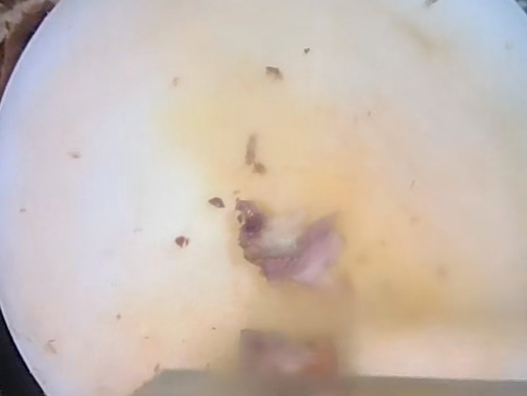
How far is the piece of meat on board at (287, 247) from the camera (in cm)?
26.9
